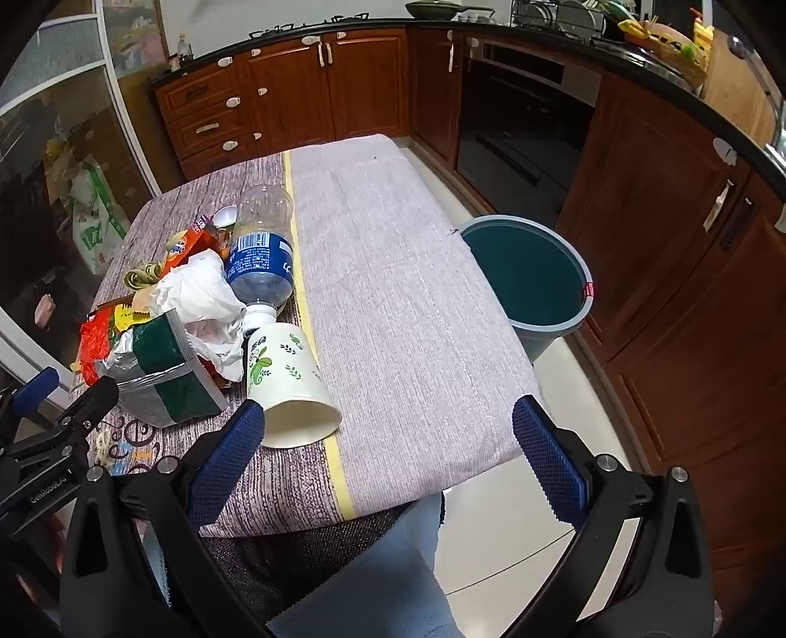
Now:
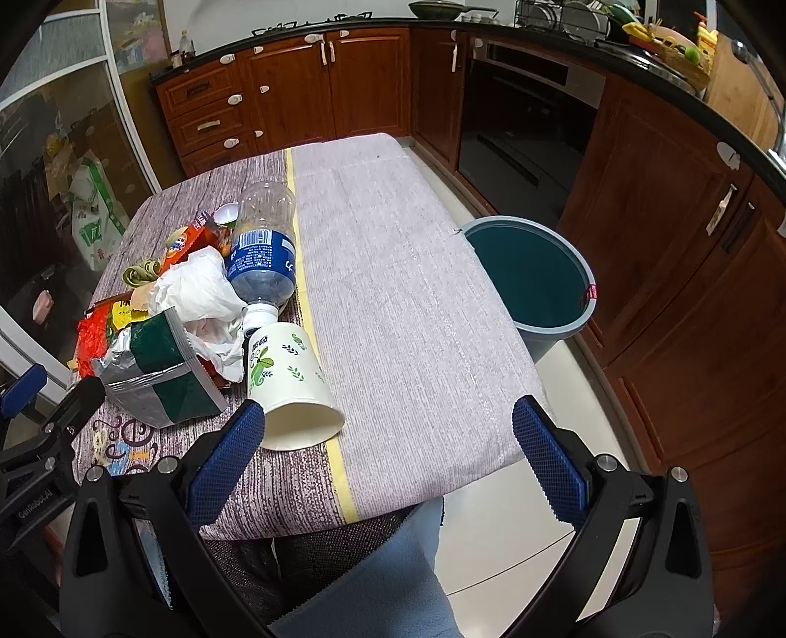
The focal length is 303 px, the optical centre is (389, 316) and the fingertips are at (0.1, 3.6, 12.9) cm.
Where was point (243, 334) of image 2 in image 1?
[242, 335]
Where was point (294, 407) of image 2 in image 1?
[292, 405]
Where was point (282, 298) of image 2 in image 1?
[281, 299]
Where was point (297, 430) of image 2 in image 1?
[296, 427]
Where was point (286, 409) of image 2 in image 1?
[285, 406]
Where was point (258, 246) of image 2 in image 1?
[256, 248]
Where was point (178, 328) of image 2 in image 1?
[179, 329]
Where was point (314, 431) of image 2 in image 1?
[312, 428]
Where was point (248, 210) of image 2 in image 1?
[246, 213]
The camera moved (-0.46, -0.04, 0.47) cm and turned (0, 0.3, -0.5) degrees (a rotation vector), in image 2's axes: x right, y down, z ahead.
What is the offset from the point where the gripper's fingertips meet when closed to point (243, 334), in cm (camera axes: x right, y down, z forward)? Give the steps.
Match in image 1: (242, 335)
Lens distortion: small
Without the rotation = (242, 335) rotated by (0, -0.3, 0.5) degrees = (240, 334)
Parallax in x = 240 − 243 = -3 px, too small to triangulate
Estimated depth ≈ 22.3 cm
Right of the camera ≈ -11.7 cm
Down from the camera ≈ 1.5 cm
From the fingertips = (right, down, depth) − fingertips = (-11.7, 1.5, 22.3) − (0.1, 3.6, 12.9) = (-11.8, -2.1, 9.4) cm
Between the fingers? no
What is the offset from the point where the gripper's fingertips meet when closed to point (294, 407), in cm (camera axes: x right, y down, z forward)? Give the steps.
Match in image 1: (292, 405)
Lens distortion: small
Without the rotation = (292, 405) rotated by (0, -0.3, 0.5) degrees = (289, 404)
Parallax in x = 289 − 294 = -5 px, too small to triangulate
Estimated depth ≈ 17.1 cm
Right of the camera ≈ -5.8 cm
Down from the camera ≈ 5.5 cm
From the fingertips = (right, down, depth) − fingertips = (-5.8, 5.5, 17.1) − (0.1, 3.6, 12.9) = (-5.9, 1.9, 4.2) cm
Between the fingers? no
